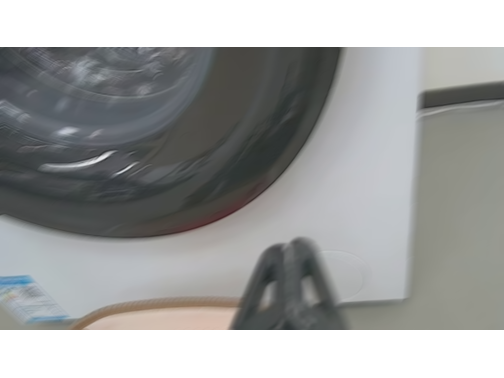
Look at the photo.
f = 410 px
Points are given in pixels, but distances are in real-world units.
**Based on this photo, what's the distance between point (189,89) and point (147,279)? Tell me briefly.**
Approximately 327 mm.

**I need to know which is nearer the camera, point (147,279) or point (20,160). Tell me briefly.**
Point (20,160) is in front.

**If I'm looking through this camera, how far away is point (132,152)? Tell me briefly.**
Somewhere near 452 mm.

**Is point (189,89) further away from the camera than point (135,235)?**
no

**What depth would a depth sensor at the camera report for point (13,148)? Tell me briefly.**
Depth: 472 mm.

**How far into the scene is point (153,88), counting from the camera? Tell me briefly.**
Somewhere near 440 mm.

